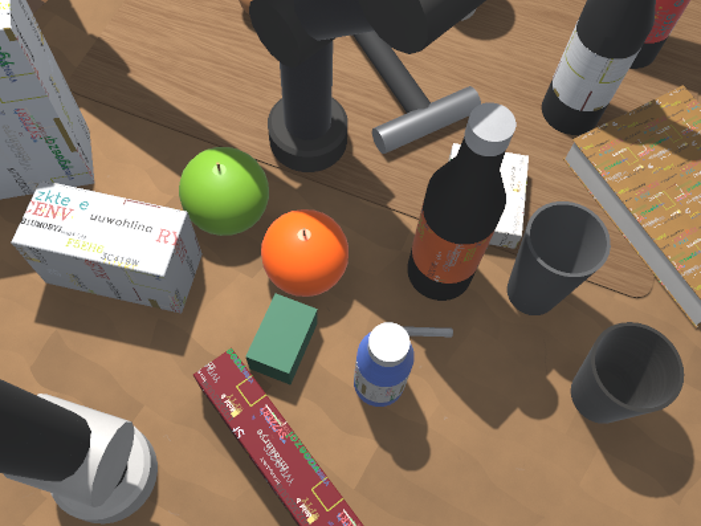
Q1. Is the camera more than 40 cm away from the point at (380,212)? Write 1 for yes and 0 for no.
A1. 1

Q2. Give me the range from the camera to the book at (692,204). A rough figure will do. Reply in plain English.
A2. Measured from the camera, the book at (692,204) is 67 cm away.

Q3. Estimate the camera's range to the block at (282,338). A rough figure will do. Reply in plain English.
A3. In this image, the depth of the block at (282,338) is roughly 61 cm.

